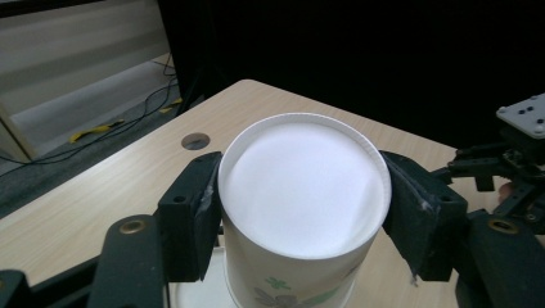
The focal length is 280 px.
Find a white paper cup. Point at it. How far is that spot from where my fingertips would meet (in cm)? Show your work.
Where the fingertips would meet: at (296, 172), depth ≈ 11.4 cm
White paper cup: at (303, 176), depth ≈ 8.7 cm
Forward = object depth − fingertip depth = 8.7 − 11.4 = -2.7 cm
Right of the fingertips ≈ 0.0 cm
Down from the fingertips ≈ 0.0 cm
Total distance = √(forward² + right² + down²) = √((-2.7)² + 0.0² + 0.0²) = 2.7 cm
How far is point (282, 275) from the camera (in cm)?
7.8
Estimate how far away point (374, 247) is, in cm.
34.2
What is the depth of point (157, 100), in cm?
184.1
